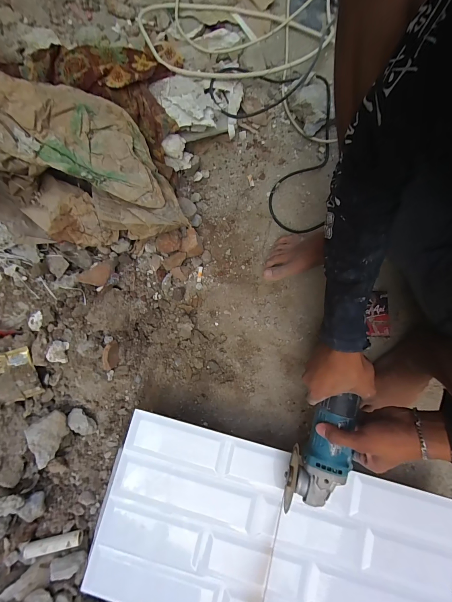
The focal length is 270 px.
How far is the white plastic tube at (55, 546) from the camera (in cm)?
48.4
